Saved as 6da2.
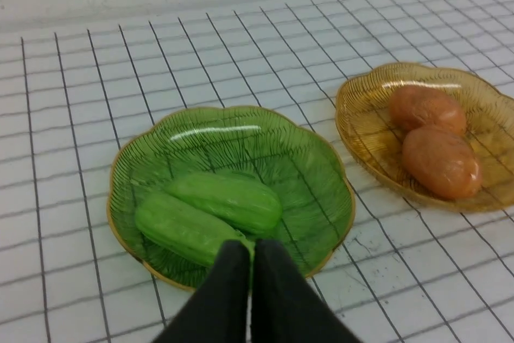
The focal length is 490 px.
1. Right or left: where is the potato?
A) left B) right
B)
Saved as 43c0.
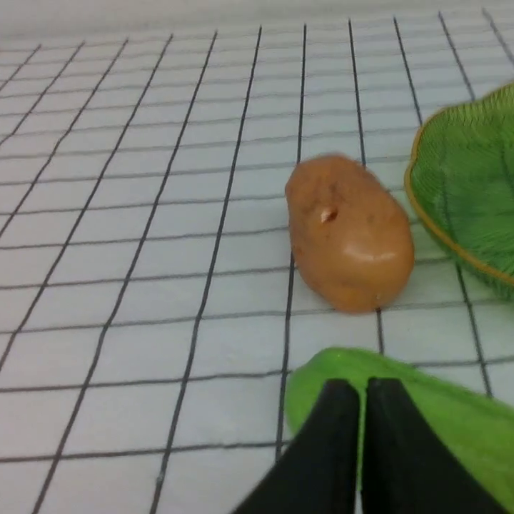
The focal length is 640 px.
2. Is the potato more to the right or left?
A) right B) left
A)
